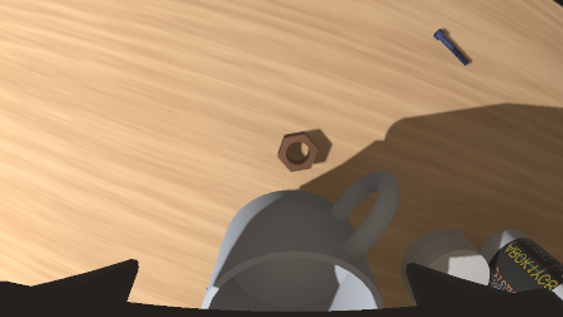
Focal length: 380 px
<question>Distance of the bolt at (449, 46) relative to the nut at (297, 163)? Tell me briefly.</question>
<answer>Roughly 10.9 cm in a straight line.</answer>
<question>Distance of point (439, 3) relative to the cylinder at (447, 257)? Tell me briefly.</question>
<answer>Roughly 14.5 cm in a straight line.</answer>
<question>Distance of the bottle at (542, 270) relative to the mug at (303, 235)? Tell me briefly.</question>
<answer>Roughly 14.3 cm in a straight line.</answer>
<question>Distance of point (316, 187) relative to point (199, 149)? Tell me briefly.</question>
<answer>Roughly 7.1 cm in a straight line.</answer>
